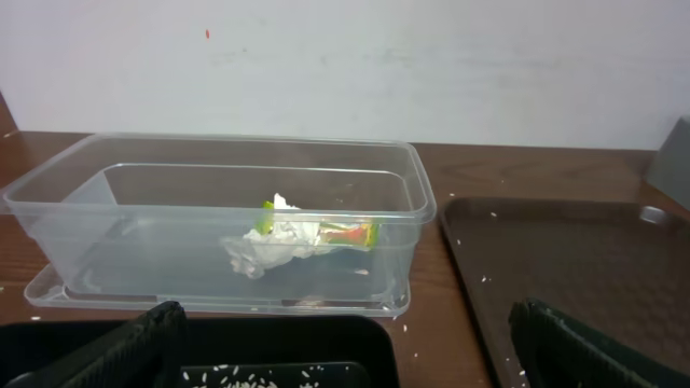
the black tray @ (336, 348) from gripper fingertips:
17.7 cm
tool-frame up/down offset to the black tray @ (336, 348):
14.0 cm down
